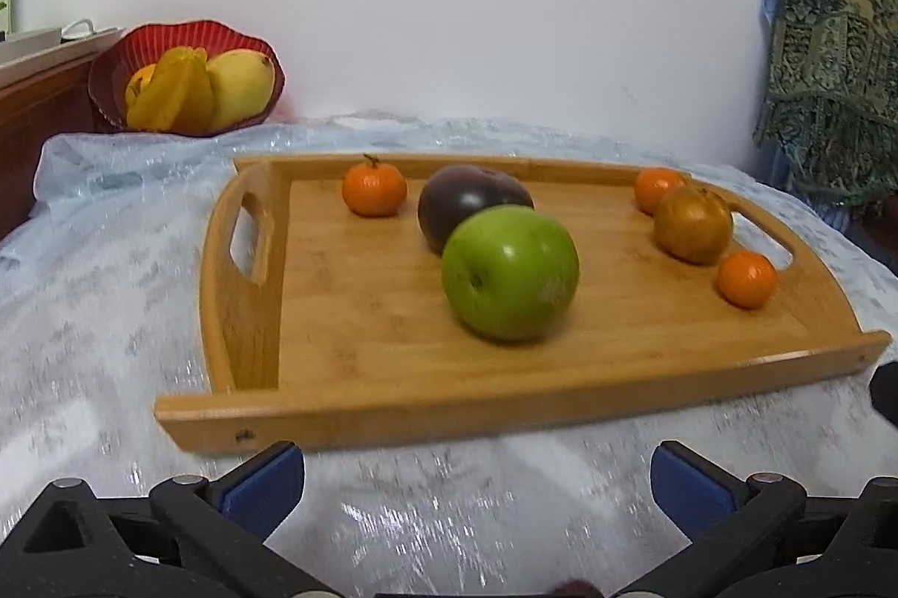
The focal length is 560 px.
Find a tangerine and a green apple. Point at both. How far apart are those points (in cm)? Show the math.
Tangerine: at (745, 280), depth ≈ 29.8 cm
Green apple: at (510, 263), depth ≈ 22.3 cm
Offset in the image plane ≈ 14.3 cm
Depth offset = 29.8 - 22.3 = 7.5 cm
Distance = √(offset in the image plane² + depth offset²) = √(14.3² + 7.5²) = 16.1 cm
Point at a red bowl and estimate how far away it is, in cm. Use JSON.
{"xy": [143, 46], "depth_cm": 50.2}
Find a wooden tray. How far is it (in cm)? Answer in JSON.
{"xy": [341, 343], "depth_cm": 23.8}
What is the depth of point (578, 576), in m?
0.173
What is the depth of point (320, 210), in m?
0.342
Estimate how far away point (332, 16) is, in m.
0.611
